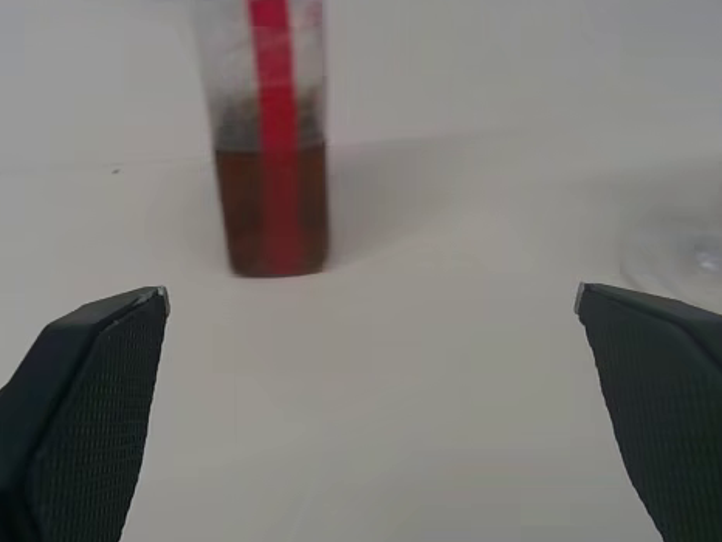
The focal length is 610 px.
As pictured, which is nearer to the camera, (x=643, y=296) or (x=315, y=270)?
(x=643, y=296)

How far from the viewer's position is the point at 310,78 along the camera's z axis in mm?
195

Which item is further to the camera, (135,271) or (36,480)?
(135,271)

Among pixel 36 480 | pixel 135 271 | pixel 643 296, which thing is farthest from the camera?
pixel 135 271

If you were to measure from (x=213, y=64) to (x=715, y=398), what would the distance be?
0.166m

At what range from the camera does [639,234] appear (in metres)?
0.267

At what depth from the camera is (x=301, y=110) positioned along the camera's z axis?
0.202 meters

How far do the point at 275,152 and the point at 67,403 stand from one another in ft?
0.515

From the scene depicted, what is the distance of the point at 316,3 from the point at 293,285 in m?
0.106

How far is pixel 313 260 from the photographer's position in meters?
0.242

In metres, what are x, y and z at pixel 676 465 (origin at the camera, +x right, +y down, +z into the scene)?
(0.039, 0.024, 0.078)

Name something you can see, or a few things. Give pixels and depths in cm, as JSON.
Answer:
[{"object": "drink", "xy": [271, 208], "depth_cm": 22.3}]

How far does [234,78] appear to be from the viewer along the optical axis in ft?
0.628

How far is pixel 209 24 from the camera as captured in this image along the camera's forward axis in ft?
0.591

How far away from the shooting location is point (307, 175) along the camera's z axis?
218mm

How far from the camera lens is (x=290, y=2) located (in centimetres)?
17.8

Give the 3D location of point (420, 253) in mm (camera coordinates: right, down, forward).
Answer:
(25, -7, 256)

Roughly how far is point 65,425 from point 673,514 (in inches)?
2.88
